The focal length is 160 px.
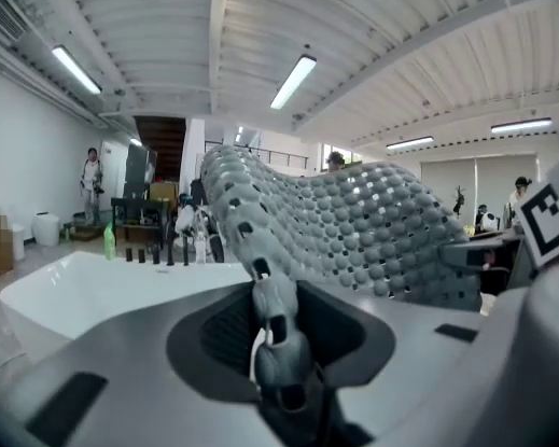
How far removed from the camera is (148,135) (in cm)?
288.6

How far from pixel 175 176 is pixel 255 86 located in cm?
303.3

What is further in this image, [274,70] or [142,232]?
[142,232]

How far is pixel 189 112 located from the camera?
2.580 meters

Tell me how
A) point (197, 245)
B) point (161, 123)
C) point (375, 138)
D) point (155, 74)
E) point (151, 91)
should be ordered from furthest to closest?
point (375, 138)
point (161, 123)
point (151, 91)
point (155, 74)
point (197, 245)

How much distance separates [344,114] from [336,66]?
1.363 metres

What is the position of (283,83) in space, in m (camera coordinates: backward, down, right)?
(-1.649, -1.809, 0.057)

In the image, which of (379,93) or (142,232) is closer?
(379,93)

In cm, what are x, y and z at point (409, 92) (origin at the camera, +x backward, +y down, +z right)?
(-159.5, -195.2, 203.6)

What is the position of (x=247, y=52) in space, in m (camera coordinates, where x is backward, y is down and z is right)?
(-1.344, -2.105, -0.411)

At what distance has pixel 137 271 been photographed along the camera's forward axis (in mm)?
766

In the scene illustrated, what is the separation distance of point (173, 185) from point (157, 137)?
151.7 cm

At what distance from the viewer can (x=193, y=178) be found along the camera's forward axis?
390.2 cm

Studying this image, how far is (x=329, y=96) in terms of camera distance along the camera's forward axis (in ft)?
7.052

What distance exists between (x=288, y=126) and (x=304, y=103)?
2.966 ft

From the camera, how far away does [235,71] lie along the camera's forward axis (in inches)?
67.14

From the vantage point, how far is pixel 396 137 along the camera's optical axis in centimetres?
291.7

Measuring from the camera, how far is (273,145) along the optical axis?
215.67 inches

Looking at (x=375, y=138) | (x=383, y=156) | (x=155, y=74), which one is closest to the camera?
(x=155, y=74)

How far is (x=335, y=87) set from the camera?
1928 mm

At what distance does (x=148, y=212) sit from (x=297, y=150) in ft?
17.366

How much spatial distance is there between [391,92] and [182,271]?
339.7 cm

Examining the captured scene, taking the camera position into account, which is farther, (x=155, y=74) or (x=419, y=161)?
(x=419, y=161)
